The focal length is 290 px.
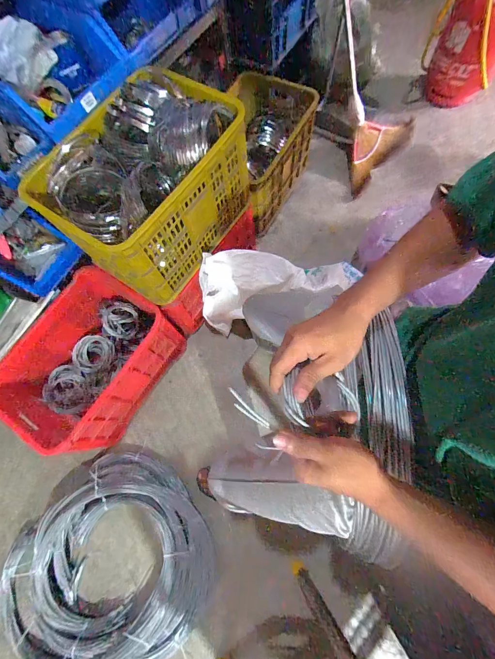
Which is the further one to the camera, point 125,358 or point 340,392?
point 125,358

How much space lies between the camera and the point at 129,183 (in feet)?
2.463

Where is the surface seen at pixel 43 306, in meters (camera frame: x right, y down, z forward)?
(-0.730, -0.082, 1.038)

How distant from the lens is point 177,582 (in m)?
0.926

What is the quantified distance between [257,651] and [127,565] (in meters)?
0.486

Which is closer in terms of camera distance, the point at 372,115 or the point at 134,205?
the point at 134,205

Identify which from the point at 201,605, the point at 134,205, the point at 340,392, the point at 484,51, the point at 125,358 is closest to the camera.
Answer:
the point at 340,392

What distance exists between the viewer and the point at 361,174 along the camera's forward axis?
1456mm

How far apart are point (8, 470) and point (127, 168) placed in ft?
3.980

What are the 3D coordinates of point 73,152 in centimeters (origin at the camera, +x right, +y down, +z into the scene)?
(-42.6, -43.4, 71.0)

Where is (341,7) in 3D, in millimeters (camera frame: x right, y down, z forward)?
(439, -1505, 1354)

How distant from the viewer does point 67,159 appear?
703mm

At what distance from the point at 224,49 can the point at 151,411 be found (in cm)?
143.1

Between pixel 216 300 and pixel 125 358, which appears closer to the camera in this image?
pixel 216 300

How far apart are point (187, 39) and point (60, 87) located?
0.487 meters

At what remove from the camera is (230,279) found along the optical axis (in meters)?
0.923

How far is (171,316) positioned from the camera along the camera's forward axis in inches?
42.47

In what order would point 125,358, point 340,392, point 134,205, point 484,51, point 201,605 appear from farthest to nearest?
point 484,51
point 125,358
point 201,605
point 134,205
point 340,392

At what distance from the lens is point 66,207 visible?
2.352 ft

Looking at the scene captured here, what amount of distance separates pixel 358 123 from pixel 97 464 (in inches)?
71.61

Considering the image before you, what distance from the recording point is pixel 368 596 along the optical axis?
0.941m

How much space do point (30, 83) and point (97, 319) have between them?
720mm

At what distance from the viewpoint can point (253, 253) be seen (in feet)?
3.088
